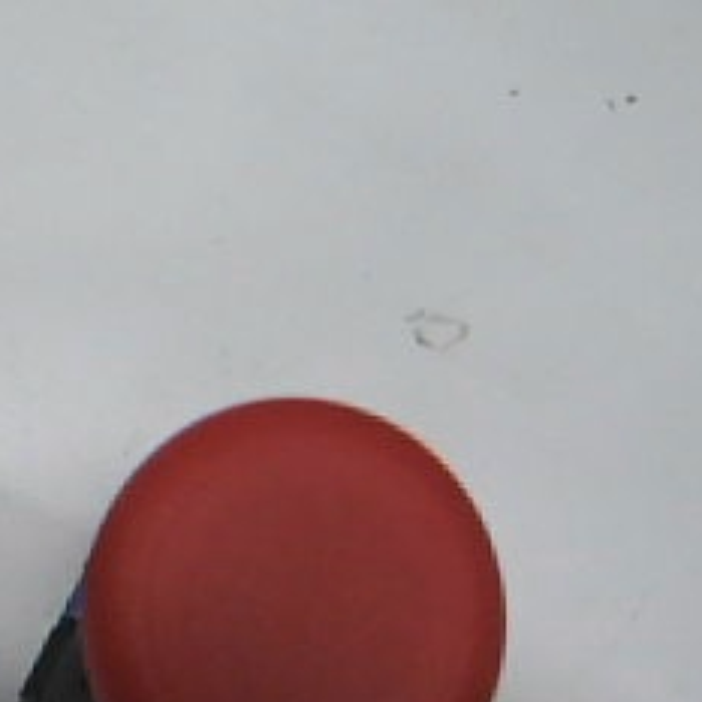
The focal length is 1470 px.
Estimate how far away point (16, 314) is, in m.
0.209
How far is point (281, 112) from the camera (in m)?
0.228
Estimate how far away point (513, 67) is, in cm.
24.0
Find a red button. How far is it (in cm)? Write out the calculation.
Location: (290, 628)
Endpoints: (85, 620), (501, 620)
Span in the image = 501 - 85 = 416 px
Actual span: about 3.8 cm
Distance = focal length * actual span / span in the image = 1470 * 3.8 / 416 = 13.4 cm
